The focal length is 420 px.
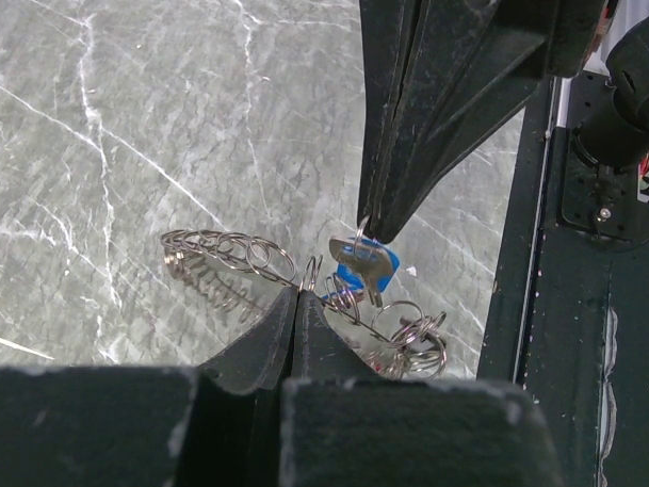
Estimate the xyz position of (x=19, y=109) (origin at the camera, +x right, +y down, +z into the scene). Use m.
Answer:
(-0.319, -0.141, 0.429)

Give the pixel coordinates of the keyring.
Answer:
(217, 253)

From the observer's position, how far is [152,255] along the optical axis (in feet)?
1.214

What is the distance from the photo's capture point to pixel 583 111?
44.7cm

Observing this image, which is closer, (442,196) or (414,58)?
(414,58)

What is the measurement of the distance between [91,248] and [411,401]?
0.402 meters

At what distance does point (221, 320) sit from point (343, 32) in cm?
36.0

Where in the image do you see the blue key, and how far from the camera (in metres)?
(363, 271), 0.157 metres

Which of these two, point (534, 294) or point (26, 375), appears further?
point (534, 294)

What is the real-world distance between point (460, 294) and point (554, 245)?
0.106 m

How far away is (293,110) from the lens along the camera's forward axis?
442 millimetres

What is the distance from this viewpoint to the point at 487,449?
0.098ft

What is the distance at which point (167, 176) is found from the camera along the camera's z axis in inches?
15.87

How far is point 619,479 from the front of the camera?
0.310 m

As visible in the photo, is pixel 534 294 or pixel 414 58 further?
pixel 534 294

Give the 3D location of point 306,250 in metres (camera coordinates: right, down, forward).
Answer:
(-0.016, 0.007, 0.378)

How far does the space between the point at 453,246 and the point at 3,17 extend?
1.860ft

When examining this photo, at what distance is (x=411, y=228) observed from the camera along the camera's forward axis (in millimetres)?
392

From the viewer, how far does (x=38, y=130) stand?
0.419 meters
